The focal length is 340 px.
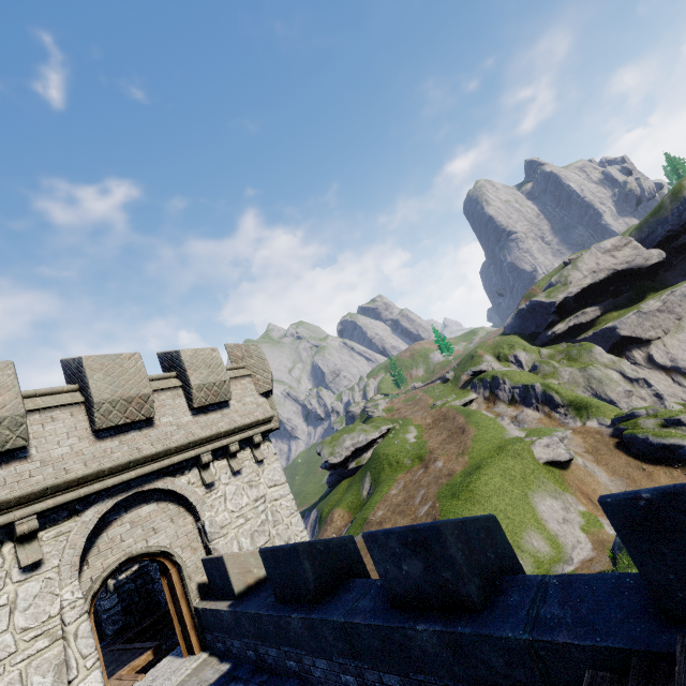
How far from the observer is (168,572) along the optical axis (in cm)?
874

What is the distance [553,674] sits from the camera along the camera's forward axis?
3.02m

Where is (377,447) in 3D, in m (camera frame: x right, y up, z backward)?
(5.11, -15.34, -50.34)

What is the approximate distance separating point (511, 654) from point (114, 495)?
28.1ft

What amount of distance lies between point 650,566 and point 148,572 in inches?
684

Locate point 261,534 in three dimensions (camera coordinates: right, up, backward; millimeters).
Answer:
(-2516, -5870, -10523)

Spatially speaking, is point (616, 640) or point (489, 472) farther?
point (489, 472)

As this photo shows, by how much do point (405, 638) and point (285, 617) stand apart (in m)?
2.65

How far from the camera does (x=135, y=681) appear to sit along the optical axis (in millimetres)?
8438

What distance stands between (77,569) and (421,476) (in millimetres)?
36129

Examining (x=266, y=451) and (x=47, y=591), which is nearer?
(x=47, y=591)

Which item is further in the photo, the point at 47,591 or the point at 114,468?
the point at 114,468

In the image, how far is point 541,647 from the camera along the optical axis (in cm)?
305

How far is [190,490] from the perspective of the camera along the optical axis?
9484 millimetres

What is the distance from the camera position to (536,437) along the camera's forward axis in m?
33.1

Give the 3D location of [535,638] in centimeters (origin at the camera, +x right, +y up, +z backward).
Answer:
(174, -267, -310)

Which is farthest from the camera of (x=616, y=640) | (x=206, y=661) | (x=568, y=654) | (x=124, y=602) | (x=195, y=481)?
(x=124, y=602)

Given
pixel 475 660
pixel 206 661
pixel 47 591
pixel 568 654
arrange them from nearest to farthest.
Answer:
1. pixel 568 654
2. pixel 475 660
3. pixel 47 591
4. pixel 206 661

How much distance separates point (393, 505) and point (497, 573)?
3475 centimetres

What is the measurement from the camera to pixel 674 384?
172ft

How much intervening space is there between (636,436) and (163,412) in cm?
3988

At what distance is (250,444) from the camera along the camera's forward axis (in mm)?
11688

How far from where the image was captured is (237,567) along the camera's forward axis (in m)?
7.78
